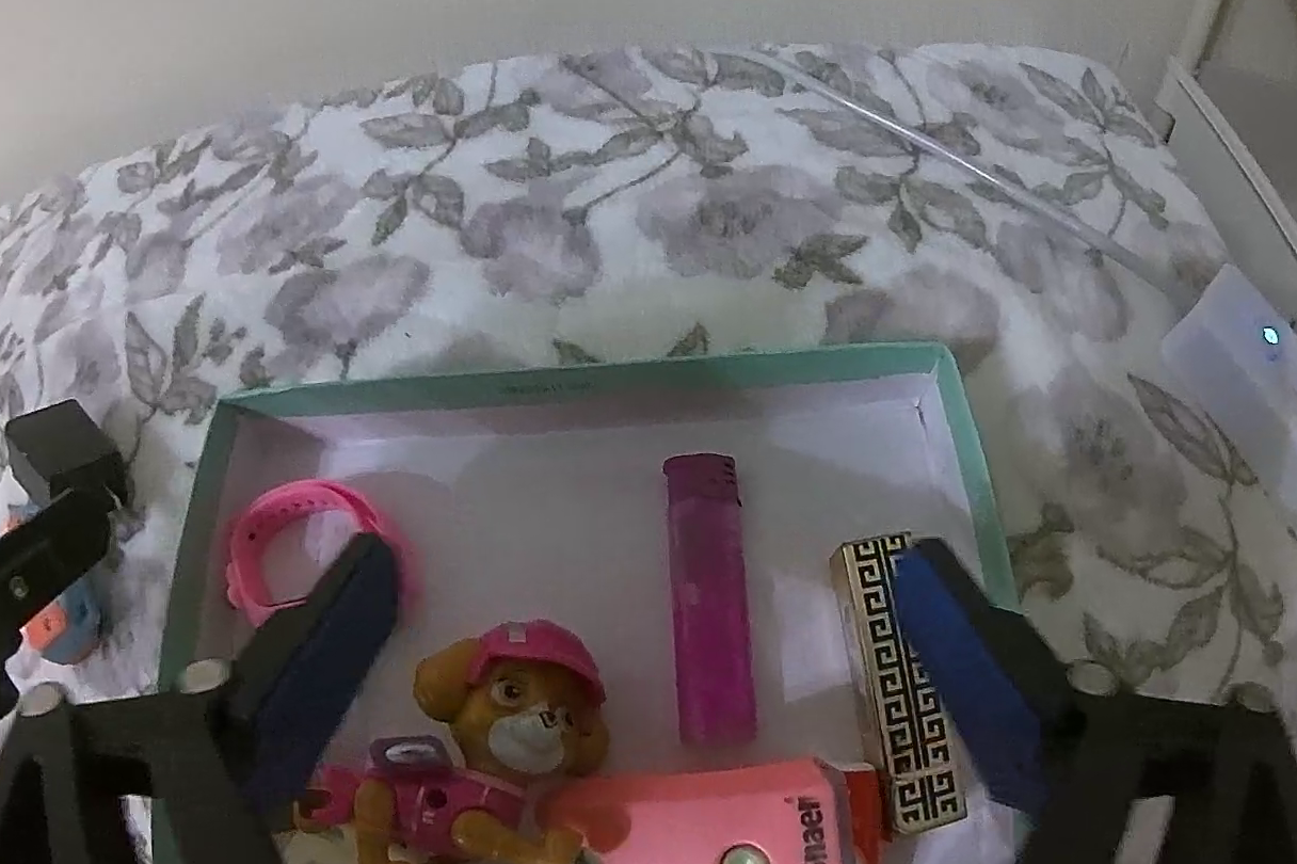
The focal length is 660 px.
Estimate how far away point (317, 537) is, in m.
0.188
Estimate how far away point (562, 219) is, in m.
0.256
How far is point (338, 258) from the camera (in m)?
0.258
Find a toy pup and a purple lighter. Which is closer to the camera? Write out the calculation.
Toy pup: at (514, 692), depth ≈ 12.9 cm
Purple lighter: at (704, 514), depth ≈ 17.4 cm
Comparison: 12.9 < 17.4
Closer to the camera: toy pup
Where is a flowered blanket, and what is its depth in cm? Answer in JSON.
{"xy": [621, 201], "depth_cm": 25.8}
